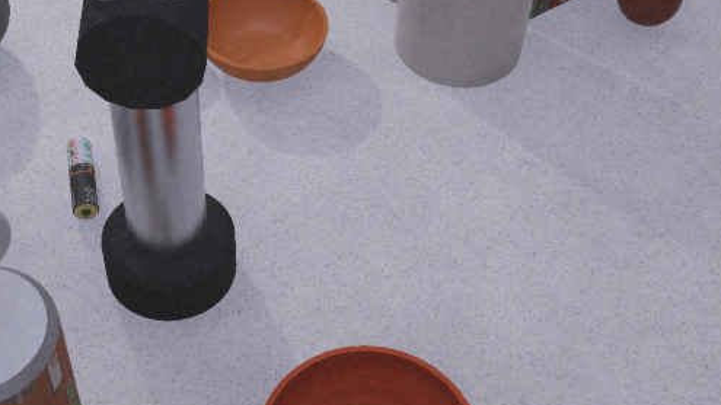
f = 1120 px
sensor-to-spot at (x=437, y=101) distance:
69.5 centimeters
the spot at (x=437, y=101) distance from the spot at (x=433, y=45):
3.5 centimeters
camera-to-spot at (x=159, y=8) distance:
43.1 centimeters
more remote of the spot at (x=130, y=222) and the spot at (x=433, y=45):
the spot at (x=433, y=45)
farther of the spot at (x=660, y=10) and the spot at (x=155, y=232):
the spot at (x=660, y=10)
